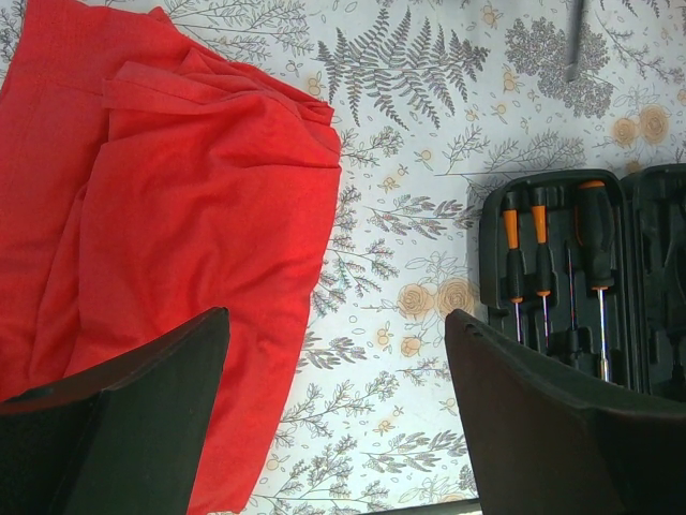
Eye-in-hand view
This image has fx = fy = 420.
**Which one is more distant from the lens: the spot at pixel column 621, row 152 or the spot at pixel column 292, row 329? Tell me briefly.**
Probably the spot at pixel column 621, row 152.

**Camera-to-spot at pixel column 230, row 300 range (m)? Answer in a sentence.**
It's 0.286 m away.

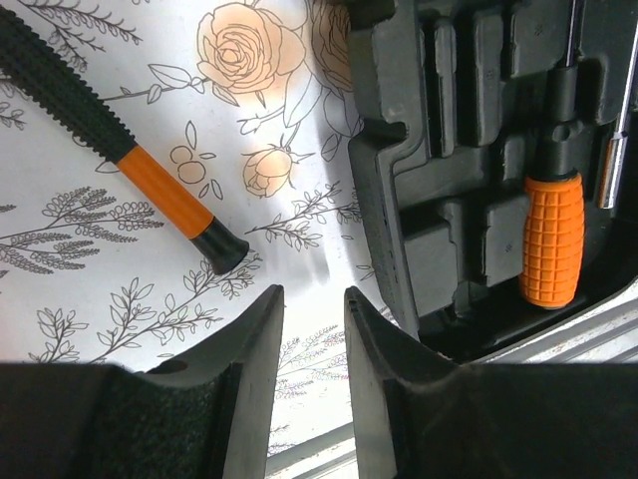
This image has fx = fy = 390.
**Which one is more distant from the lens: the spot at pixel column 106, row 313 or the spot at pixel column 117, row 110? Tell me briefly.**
Probably the spot at pixel column 106, row 313.

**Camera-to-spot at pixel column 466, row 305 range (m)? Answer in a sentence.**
It's 0.187 m away.

